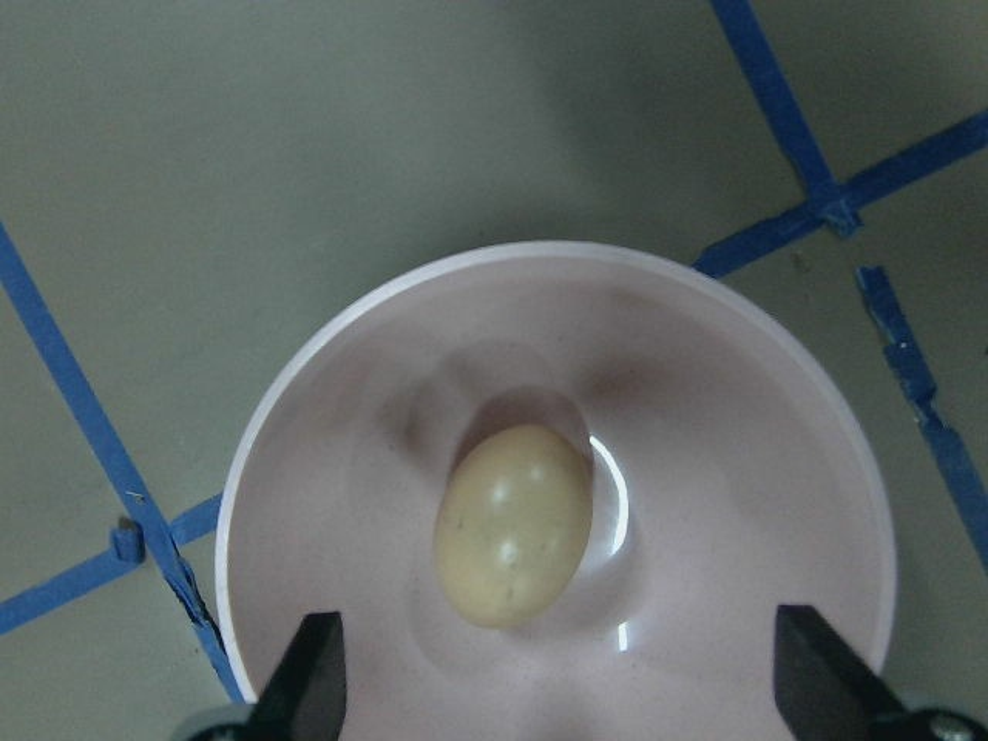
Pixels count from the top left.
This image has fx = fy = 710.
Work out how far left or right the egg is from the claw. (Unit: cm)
0.8 centimeters left.

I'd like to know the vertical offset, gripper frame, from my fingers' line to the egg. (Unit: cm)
1.9 centimeters up.

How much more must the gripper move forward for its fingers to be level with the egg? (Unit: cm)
2.8 centimeters.

